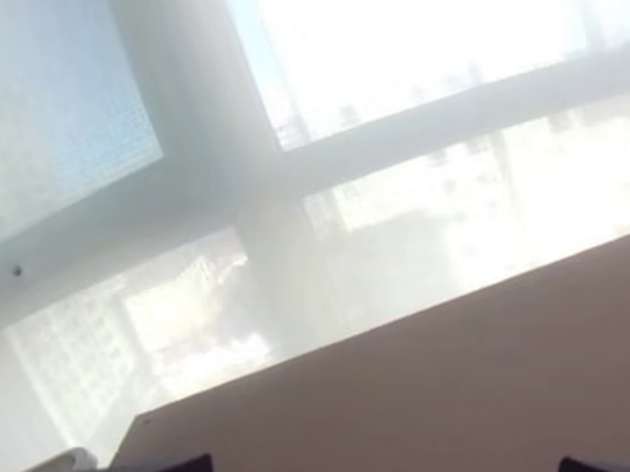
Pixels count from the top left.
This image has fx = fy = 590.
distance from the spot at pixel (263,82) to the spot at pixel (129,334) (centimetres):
36
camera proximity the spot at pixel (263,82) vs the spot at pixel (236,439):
spot at pixel (236,439)
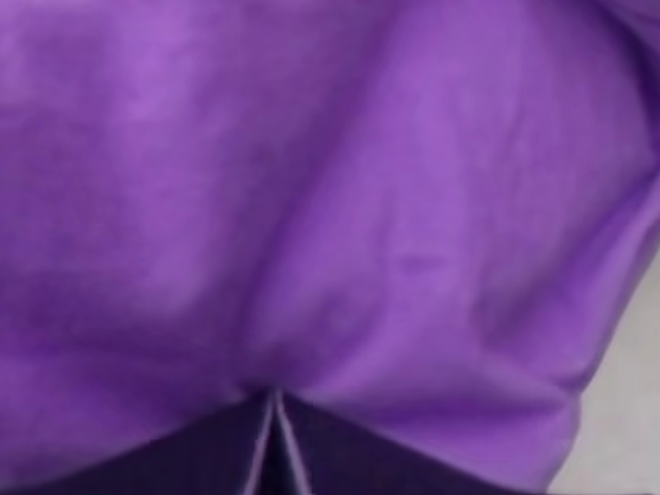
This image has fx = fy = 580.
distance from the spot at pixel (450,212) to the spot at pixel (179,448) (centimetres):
8
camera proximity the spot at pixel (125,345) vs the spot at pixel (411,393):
spot at pixel (125,345)
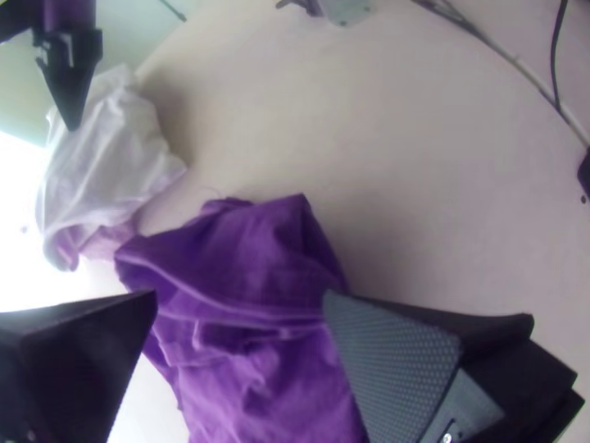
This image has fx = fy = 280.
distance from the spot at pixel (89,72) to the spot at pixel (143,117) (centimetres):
13
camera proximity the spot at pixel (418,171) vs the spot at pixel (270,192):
spot at pixel (418,171)
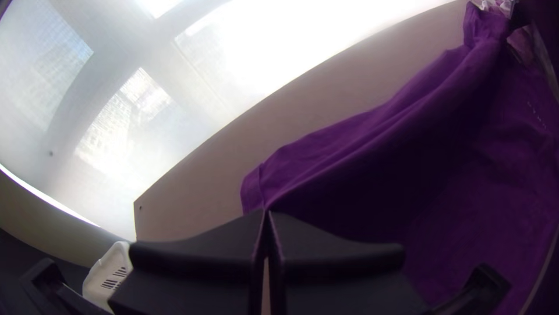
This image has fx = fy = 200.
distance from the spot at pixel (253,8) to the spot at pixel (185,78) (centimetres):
19
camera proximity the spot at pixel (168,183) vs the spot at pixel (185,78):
spot at pixel (168,183)
